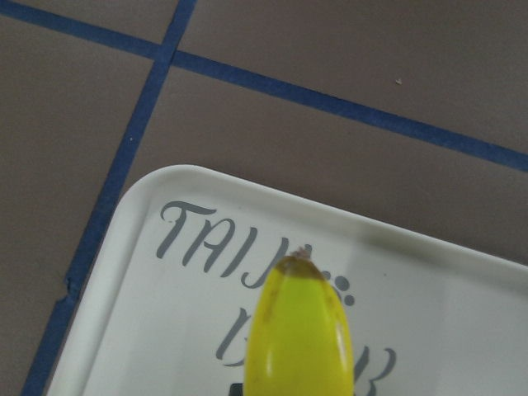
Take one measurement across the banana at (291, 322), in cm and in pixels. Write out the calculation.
Actual size ≈ 3.3 cm
Opposite edges: (252, 322), (346, 322)
Apparent size = 346 - 252 = 94 px
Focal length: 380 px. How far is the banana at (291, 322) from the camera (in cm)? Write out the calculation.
Depth = focal length * actual size / apparent size = 380 * 3.3 / 94 = 13.3 cm
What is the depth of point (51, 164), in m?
0.203
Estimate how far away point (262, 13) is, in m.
0.219
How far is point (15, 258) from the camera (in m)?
0.194
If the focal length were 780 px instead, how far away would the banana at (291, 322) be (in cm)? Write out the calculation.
Depth = focal length * actual size / apparent size = 780 * 3.3 / 94 = 27.4 cm
